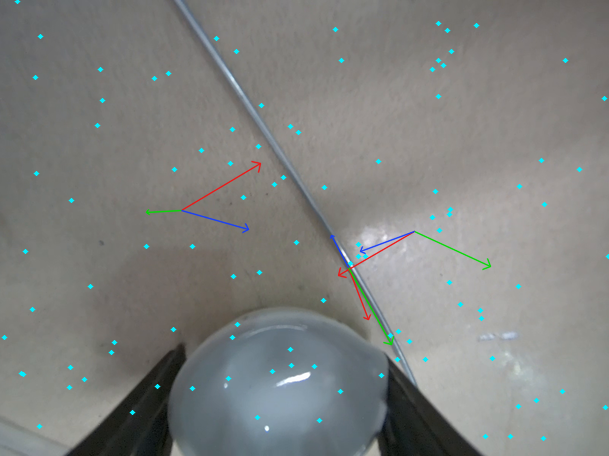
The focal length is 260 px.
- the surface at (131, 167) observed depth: 3 inches.
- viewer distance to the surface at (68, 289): 3 inches.
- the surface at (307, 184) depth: 3 inches.
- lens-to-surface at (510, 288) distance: 4 inches.
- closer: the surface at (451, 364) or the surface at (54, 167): The surface at (54, 167).
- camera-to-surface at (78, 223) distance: 3 inches.
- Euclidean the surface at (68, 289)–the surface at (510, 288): 6 inches.
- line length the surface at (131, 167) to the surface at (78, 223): 1 inch.
